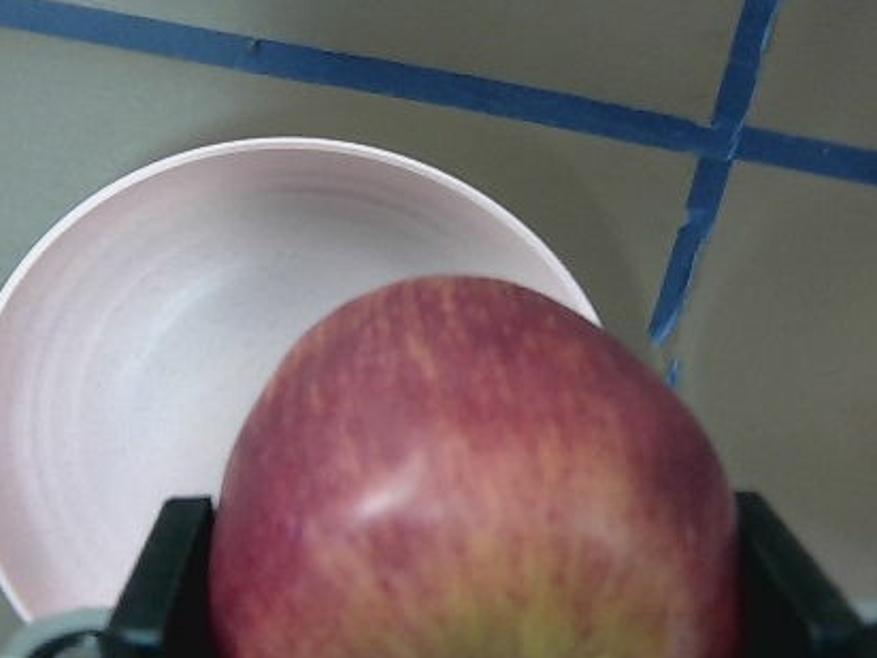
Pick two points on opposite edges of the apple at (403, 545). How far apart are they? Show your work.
True size ≈ 6.7 cm
Opposite edges: (213, 545), (737, 545)
Size in pixels = 737 - 213 = 524 px
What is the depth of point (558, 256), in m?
0.300
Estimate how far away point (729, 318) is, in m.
0.305
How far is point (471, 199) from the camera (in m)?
0.266
